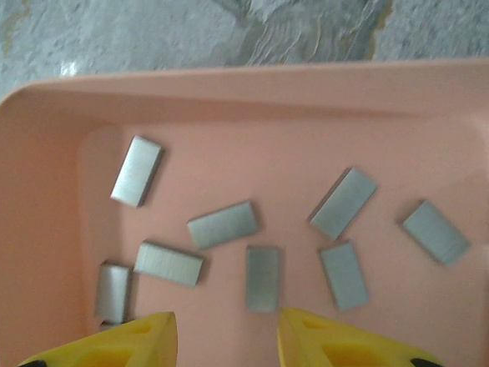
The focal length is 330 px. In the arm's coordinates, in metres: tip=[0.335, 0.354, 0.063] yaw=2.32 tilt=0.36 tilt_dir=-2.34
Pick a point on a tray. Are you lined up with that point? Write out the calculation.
Tray: pixel (30, 208)
Going straight down, the gripper lands at: (227, 278)
Gap right in the image ≈ -0.068 m
Gap up in the image ≈ 0.032 m
Image right, in the arm's axes = (cos(yaw), sin(yaw)) = (cos(2.32), sin(2.32)) = (-0.681, 0.732)
Image up, in the arm's axes = (-sin(yaw), cos(yaw)) = (-0.732, -0.681)
Move = gap right · image right + gap up · image up = -0.068 · (-0.681, 0.732) + 0.032 · (-0.732, -0.681) = (0.023, -0.072) m
Target = tip + move = (0.335, 0.354) + (0.023, -0.072) = (0.358, 0.282) m
Distance to move = √(0.023² + (-0.072)²) = 0.076 m
Lined up (within 0.02 m)? 0.076 ≥ 0.02, so no
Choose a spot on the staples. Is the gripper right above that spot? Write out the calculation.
Staples: pixel (222, 225)
Going straight down, the gripper lands at: (227, 278)
Gap right in the image ≈ -0.002 m
Gap up in the image ≈ 0.023 m
Image right, in the arm's axes = (cos(yaw), sin(yaw)) = (cos(2.32), sin(2.32)) = (-0.681, 0.732)
Image up, in the arm's axes = (-sin(yaw), cos(yaw)) = (-0.732, -0.681)
Move = gap right · image right + gap up · image up = -0.002 · (-0.681, 0.732) + 0.023 · (-0.732, -0.681) = (-0.015, -0.017) m
Target = tip + move = (0.335, 0.354) + (-0.015, -0.017) = (0.320, 0.337) m
Distance to move = √((-0.015)² + (-0.017)²) = 0.023 m
Lined up (within 0.02 m)? 0.023 ≥ 0.02, so no
